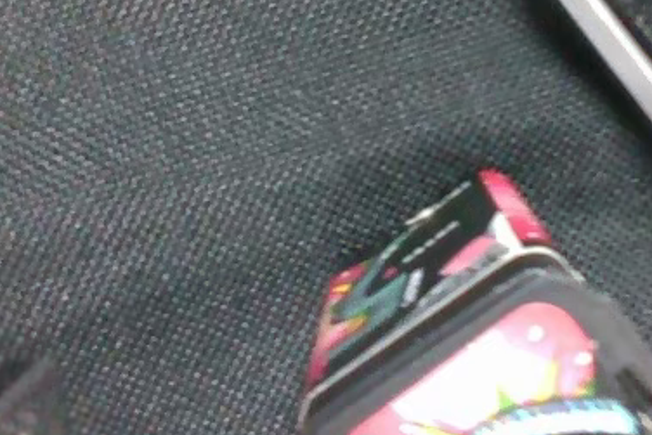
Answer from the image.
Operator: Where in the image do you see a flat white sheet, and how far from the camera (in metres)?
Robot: flat white sheet not found
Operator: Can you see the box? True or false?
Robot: true
